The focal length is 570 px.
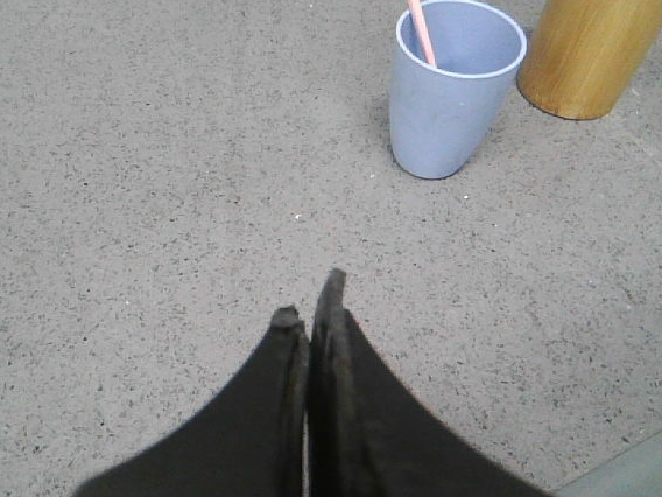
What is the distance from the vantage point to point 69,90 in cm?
45.3

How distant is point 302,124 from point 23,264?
21.8 cm

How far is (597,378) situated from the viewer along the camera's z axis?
0.338 metres

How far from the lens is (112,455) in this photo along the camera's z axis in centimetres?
30.1

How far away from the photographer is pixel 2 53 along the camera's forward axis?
0.475 meters

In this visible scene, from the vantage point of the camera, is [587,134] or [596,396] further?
[587,134]

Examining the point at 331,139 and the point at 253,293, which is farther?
the point at 331,139

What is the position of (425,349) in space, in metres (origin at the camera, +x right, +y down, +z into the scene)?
(0.056, 0.059, 0.342)

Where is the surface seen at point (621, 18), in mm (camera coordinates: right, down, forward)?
(194, -154, 382)

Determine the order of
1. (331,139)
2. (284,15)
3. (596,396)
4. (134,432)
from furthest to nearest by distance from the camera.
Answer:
(284,15), (331,139), (596,396), (134,432)

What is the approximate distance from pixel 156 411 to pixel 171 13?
0.369 m

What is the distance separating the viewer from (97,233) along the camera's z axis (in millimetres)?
377

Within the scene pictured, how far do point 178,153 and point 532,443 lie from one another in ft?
0.983

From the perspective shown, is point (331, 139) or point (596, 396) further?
point (331, 139)

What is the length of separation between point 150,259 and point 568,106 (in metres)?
0.333

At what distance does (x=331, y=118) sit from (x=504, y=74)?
6.16 inches

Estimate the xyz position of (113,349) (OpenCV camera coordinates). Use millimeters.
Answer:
(-126, 58, 333)

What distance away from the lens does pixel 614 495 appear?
0.301m

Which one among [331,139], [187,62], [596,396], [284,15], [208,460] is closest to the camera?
[208,460]

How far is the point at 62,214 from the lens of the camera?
15.14 inches

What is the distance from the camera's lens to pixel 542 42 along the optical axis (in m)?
0.435

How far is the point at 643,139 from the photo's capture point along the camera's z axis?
1.472ft

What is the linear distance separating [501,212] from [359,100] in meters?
0.148
